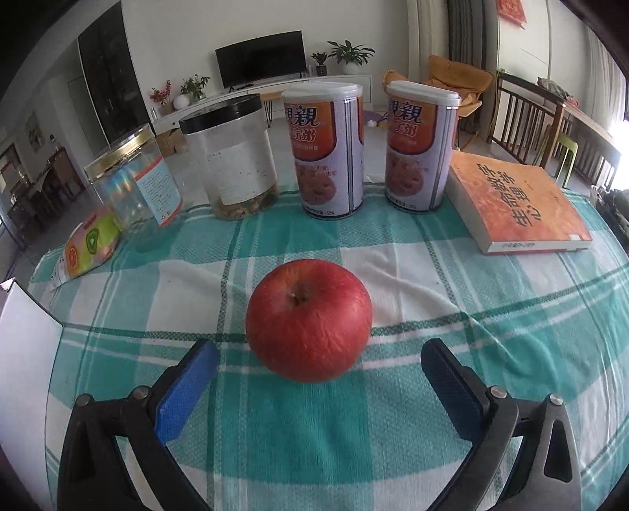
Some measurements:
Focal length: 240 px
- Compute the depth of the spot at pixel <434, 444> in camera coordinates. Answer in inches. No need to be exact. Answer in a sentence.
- The depth at the spot at pixel <434, 444> is 4in.
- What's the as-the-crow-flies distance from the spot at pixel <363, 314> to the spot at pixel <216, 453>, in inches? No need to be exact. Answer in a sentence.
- The real-world distance between the spot at pixel <363, 314> and the spot at pixel <216, 453> is approximately 5in.
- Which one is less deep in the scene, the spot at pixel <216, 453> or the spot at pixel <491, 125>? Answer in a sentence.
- Checking the spot at pixel <216, 453> against the spot at pixel <491, 125>, the one with less depth is the spot at pixel <216, 453>.
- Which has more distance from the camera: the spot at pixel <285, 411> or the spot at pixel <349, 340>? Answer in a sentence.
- Depth comparison of the spot at pixel <349, 340> and the spot at pixel <285, 411>: the farther is the spot at pixel <285, 411>.
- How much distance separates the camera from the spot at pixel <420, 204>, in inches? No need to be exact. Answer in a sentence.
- The depth at the spot at pixel <420, 204> is 8in.
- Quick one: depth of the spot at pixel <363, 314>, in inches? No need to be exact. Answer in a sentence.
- The depth at the spot at pixel <363, 314> is 4in.
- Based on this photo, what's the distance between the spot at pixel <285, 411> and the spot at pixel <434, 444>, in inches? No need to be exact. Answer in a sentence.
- Taking depth into account, the spot at pixel <285, 411> and the spot at pixel <434, 444> are 4in apart.
